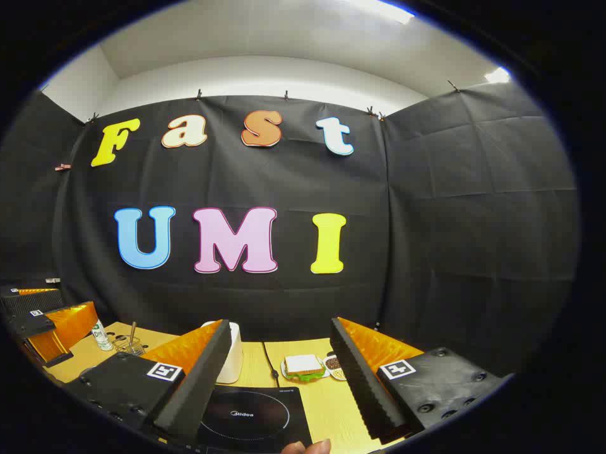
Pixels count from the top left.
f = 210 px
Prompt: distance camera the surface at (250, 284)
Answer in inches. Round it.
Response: about 34 inches

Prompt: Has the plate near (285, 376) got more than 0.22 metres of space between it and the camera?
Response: yes

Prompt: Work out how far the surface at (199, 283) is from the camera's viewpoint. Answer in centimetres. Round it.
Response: about 80 centimetres

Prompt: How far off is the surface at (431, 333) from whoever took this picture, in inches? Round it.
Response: about 28 inches

